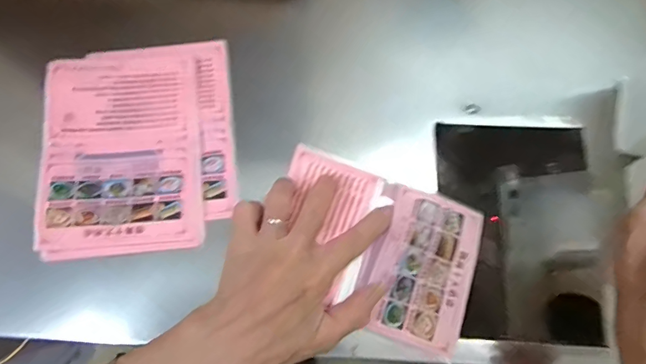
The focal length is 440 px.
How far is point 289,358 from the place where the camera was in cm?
30.0

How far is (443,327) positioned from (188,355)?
7.16 inches

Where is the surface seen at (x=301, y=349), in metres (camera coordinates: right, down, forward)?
(-0.015, 0.115, 0.303)

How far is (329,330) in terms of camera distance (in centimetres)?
30.8

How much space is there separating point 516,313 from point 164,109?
0.42 metres

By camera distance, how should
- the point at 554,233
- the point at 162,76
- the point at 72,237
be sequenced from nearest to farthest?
1. the point at 72,237
2. the point at 162,76
3. the point at 554,233

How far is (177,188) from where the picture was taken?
0.35 m

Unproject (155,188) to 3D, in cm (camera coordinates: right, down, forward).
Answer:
(-13.5, 0.6, 35.3)

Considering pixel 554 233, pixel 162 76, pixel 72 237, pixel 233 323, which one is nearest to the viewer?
pixel 233 323

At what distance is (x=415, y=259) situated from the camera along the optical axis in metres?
0.35

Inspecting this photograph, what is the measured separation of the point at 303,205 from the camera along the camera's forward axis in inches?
12.76

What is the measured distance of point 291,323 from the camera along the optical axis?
0.30m

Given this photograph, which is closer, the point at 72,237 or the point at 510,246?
the point at 72,237

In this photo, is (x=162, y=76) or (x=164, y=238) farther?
(x=162, y=76)

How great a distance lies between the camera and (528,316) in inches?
19.13

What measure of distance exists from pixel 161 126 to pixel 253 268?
0.15m

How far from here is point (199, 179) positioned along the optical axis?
0.36m

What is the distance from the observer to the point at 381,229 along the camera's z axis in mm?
349

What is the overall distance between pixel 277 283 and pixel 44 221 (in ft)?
0.63

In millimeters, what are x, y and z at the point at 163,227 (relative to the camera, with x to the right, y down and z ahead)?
(-125, 36, 341)

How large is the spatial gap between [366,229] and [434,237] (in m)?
0.06

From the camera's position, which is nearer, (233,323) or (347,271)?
(233,323)

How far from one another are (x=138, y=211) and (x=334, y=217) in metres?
0.15
